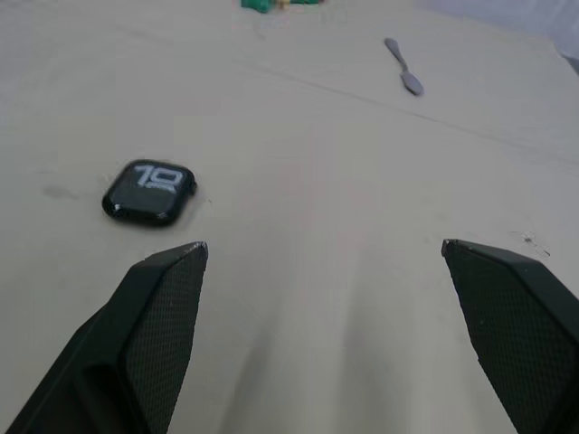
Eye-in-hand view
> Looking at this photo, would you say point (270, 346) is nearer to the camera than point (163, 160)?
yes
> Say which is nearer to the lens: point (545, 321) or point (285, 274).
point (545, 321)
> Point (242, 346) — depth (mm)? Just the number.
134
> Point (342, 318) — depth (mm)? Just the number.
151
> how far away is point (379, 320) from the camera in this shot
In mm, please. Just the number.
153
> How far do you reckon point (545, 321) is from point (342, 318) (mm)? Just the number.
94
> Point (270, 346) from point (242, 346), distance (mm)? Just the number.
11
